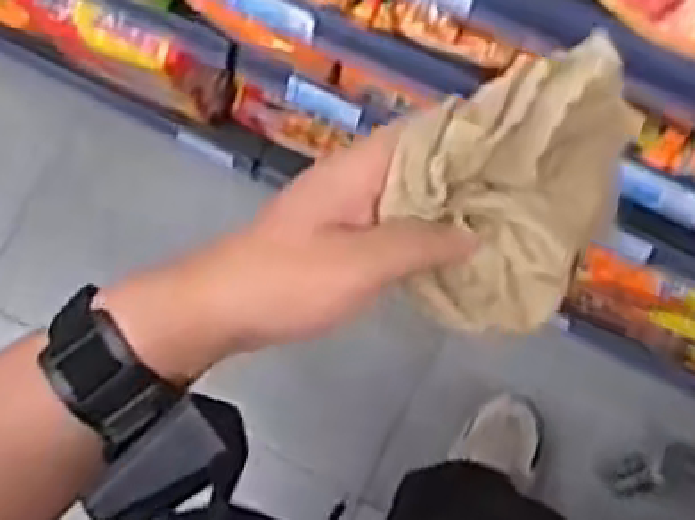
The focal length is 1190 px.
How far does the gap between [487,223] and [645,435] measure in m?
1.064

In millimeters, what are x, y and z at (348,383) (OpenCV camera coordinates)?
(2, 166, 1617)

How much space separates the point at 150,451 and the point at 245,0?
0.601 meters

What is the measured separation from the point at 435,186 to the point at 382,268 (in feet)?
0.175

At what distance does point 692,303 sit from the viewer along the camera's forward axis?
3.972ft

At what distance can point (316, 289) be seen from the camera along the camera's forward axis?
51.0 centimetres

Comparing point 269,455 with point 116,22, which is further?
point 269,455

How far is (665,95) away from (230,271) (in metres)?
0.493

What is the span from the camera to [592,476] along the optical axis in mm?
1518

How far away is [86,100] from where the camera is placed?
5.572 feet

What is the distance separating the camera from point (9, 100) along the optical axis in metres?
1.746

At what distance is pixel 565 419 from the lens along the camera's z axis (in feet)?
5.008

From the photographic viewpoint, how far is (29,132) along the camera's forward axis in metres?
1.764

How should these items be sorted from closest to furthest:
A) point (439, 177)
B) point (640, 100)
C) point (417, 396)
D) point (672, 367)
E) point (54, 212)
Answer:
point (439, 177) < point (640, 100) < point (672, 367) < point (417, 396) < point (54, 212)

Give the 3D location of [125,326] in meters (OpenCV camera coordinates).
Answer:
(-0.093, 0.028, 0.505)

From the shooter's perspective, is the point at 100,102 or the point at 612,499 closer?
the point at 612,499

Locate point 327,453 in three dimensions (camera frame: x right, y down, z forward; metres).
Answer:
(-0.027, 0.260, 1.627)

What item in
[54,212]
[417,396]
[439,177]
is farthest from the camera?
[54,212]

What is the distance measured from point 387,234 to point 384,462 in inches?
44.73

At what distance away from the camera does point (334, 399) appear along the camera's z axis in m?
1.626

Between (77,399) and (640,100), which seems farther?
(640,100)

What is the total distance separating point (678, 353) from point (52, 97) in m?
0.942

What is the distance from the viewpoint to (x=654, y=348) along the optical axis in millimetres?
1413
